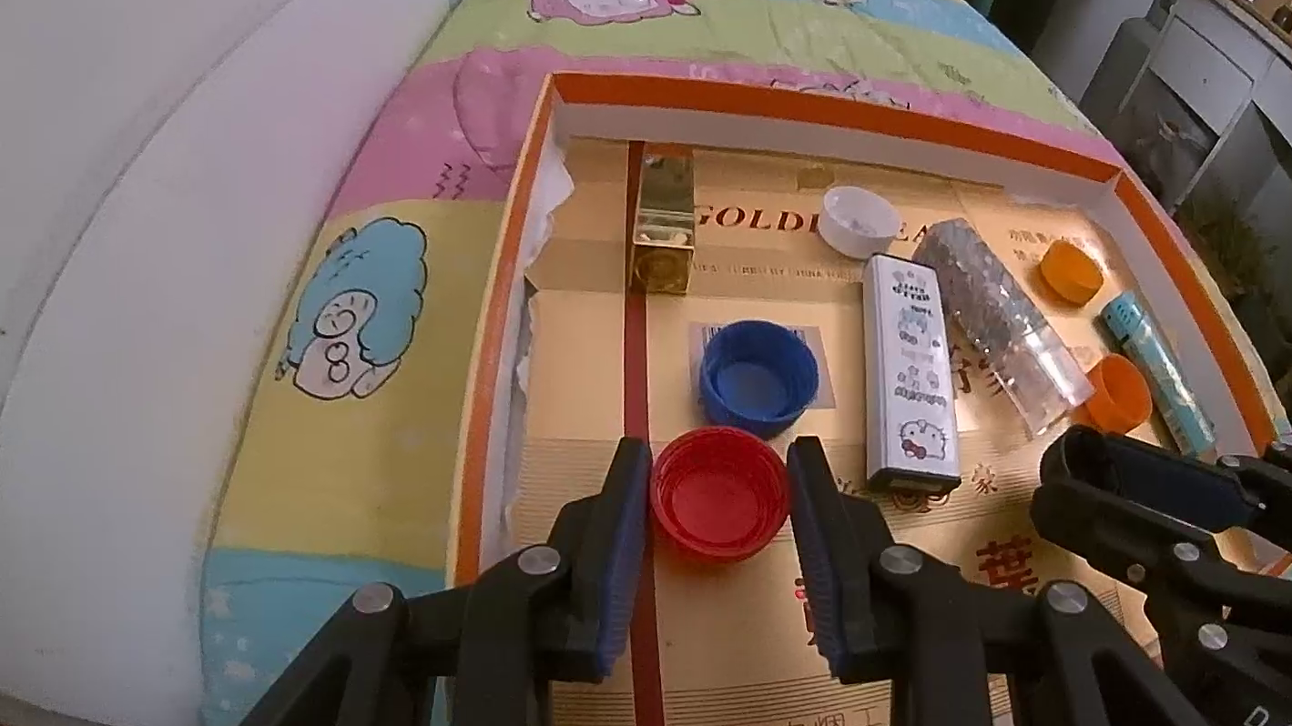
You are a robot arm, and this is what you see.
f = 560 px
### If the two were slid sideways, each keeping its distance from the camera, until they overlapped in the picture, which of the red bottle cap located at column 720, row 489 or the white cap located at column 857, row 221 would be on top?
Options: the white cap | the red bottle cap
the red bottle cap

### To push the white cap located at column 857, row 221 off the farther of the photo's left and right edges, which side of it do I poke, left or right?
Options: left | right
right

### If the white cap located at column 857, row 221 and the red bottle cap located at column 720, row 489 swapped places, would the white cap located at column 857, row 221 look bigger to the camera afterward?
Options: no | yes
yes

